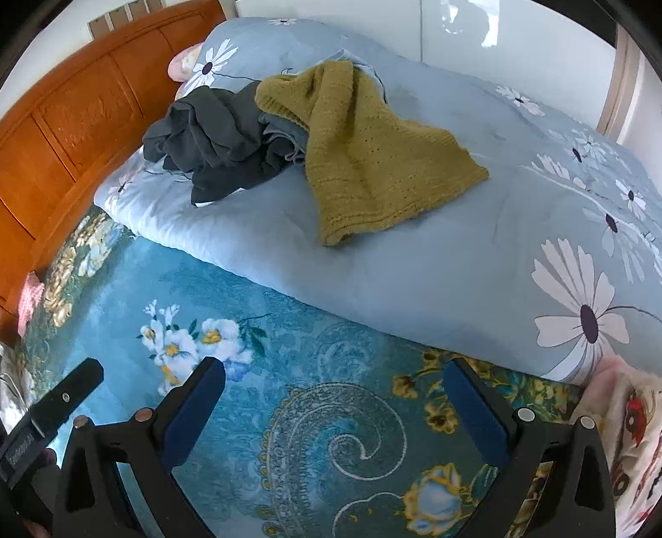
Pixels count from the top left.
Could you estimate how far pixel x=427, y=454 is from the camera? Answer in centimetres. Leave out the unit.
19.2
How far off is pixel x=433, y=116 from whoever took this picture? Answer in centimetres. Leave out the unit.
48.7
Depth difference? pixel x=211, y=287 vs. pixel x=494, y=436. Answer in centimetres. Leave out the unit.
28.2
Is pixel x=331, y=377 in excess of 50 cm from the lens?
No.
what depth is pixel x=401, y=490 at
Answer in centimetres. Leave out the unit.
17.5
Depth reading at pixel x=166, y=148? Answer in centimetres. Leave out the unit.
43.9
